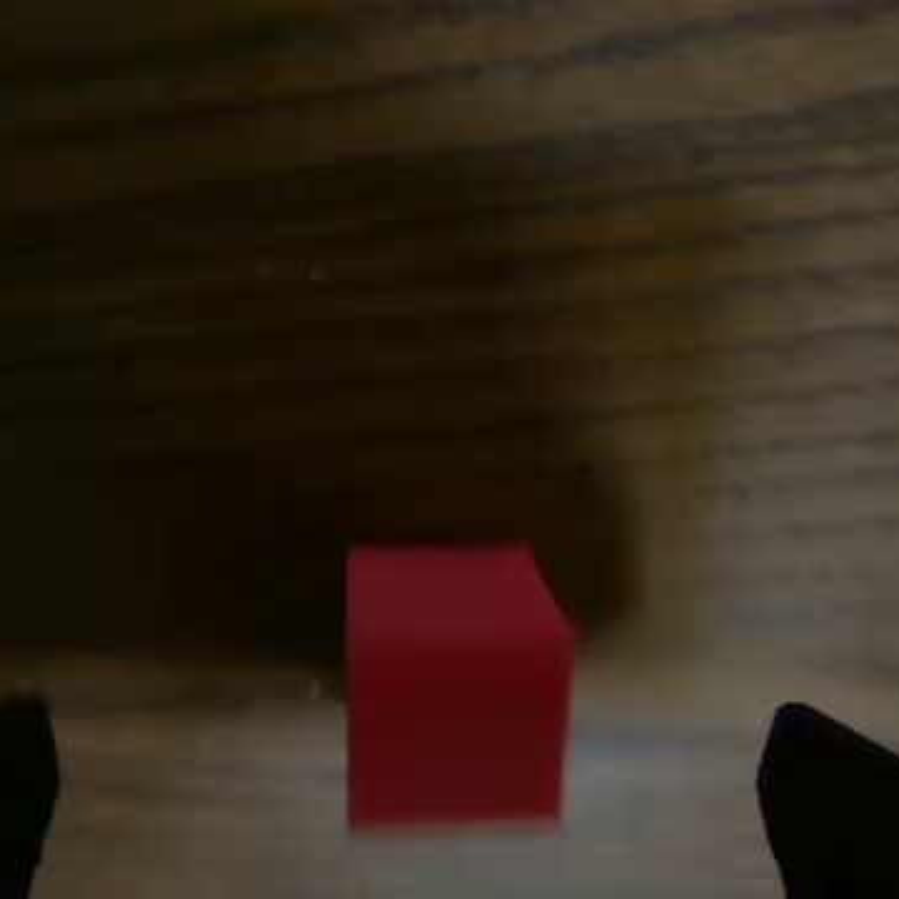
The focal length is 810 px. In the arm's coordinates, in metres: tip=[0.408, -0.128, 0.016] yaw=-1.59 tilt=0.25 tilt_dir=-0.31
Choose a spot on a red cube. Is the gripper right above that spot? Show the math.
Red cube: at (455, 680)
Where the gripper would land: (401, 750)
Offset right in the image ≈ 0.006 m
Offset up in the image ≈ 0.011 m
Image right, in the arm's axes = (cos(yaw), sin(yaw)) = (cos(-1.59), sin(-1.59)) = (-0.019, -1.000)
Image up, in the arm's axes = (-sin(yaw), cos(yaw)) = (1.000, -0.019)
Move = offset right × image right + offset up × image up = 0.006 × (-0.019, -1.000) + 0.011 × (1.000, -0.019) = (0.011, -0.006) m
Target = tip + move = (0.408, -0.128) + (0.011, -0.006) = (0.419, -0.134) m
Distance to move = √(0.011² + (-0.006)²) = 0.013 m
Lined up (within 0.02 m)? 0.013 < 0.02, so yes
